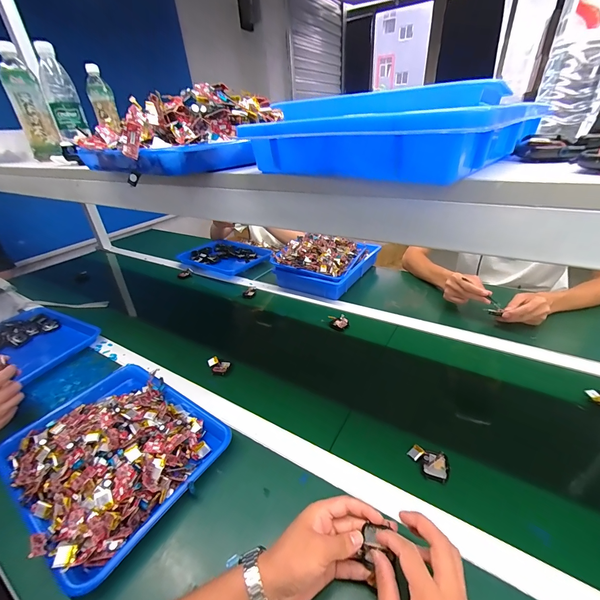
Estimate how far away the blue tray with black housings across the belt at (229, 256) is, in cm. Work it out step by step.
Edge pixels: (176, 257), (271, 253)
Real size ≈ 38.7 cm
Size in the image = √((271 - 176)² + (257 - 253)²) = 95 px
Focal length ≈ 300 px
Distance = focal length · real size / size in the image = 300 · 38.7 / 95 = 122.2 cm
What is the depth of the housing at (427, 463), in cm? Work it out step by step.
Edge pixels: (407, 455), (449, 469)
Real size ≈ 6.9 cm
Size in the image = √((449 - 407)² + (469 - 455)²) = 44 px
Distance = focal length · real size / size in the image = 300 · 6.9 / 44 = 47.0 cm
